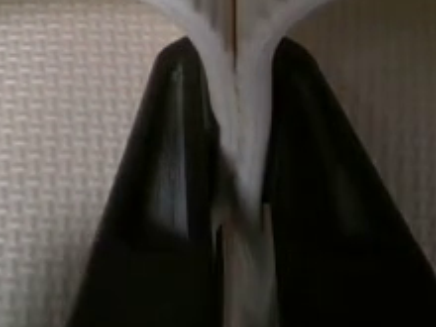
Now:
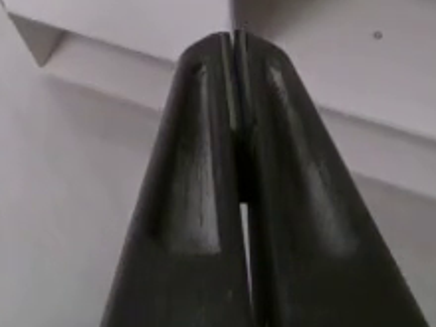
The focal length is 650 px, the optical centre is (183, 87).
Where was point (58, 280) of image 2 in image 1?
out of view
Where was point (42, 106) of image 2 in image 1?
out of view
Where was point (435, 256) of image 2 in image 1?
out of view
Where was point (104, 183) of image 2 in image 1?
out of view
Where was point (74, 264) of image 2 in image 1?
out of view
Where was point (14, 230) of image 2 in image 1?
out of view
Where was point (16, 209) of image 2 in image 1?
out of view
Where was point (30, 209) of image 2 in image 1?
out of view
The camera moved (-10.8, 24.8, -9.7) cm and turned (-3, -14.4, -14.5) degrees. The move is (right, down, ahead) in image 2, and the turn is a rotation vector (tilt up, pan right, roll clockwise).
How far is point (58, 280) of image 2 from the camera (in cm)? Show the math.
In image 1: out of view, so can't triangulate
Estimated depth: about 77.4 cm
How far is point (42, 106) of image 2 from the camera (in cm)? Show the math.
In image 1: out of view, so can't triangulate
Estimated depth: about 86.1 cm
